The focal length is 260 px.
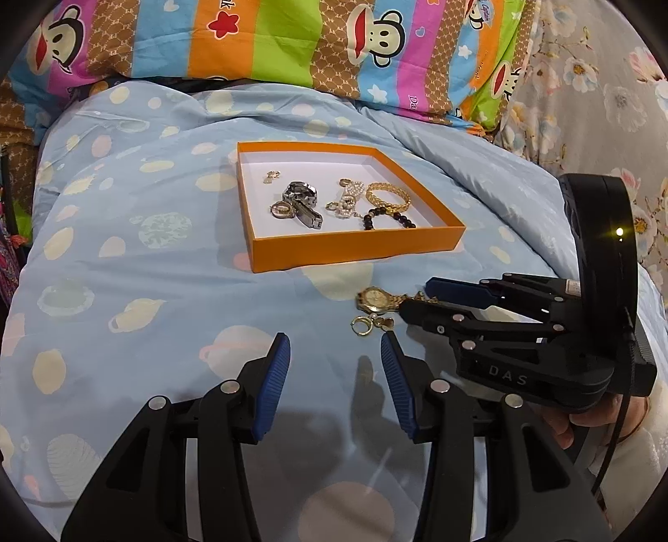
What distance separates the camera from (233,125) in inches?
13.96

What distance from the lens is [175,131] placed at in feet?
1.192

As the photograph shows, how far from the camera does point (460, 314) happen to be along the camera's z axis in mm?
136

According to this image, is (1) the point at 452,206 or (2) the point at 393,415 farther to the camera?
(1) the point at 452,206

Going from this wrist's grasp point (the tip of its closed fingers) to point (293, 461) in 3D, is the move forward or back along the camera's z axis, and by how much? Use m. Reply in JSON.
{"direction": "back", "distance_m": 0.031}

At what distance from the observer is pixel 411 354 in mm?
158

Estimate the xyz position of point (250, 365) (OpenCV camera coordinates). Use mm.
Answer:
(-33, 37, 92)

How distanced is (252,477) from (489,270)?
28.1 centimetres

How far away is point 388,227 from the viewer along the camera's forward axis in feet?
0.850

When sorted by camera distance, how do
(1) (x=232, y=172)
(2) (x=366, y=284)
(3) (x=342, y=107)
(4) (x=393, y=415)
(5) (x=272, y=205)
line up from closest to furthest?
(4) (x=393, y=415) < (2) (x=366, y=284) < (5) (x=272, y=205) < (1) (x=232, y=172) < (3) (x=342, y=107)

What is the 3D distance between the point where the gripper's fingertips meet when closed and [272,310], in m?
0.050

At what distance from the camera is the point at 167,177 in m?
0.245

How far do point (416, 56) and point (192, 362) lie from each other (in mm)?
874

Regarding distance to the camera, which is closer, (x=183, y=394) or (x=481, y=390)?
(x=183, y=394)

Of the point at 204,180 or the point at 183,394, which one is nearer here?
the point at 183,394

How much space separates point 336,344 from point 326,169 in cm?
25.2

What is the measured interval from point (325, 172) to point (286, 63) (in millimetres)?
353

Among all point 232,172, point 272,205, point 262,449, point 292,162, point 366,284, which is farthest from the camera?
point 292,162

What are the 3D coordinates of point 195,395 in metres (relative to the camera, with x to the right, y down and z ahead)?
(-0.073, 0.066, 0.111)

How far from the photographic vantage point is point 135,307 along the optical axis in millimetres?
134

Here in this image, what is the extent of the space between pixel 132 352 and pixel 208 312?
2.31 inches

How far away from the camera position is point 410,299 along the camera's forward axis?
16.9cm

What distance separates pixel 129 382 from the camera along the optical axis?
0.331 feet

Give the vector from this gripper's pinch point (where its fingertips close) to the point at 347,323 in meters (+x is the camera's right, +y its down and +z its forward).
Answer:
(0.009, 0.000, 0.036)

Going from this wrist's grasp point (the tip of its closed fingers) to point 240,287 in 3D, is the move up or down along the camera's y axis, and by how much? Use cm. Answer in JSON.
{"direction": "up", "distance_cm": 2.4}

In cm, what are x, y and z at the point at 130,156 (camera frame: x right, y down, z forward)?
(-31.0, -17.4, 27.0)

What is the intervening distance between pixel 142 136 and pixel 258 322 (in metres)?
0.456
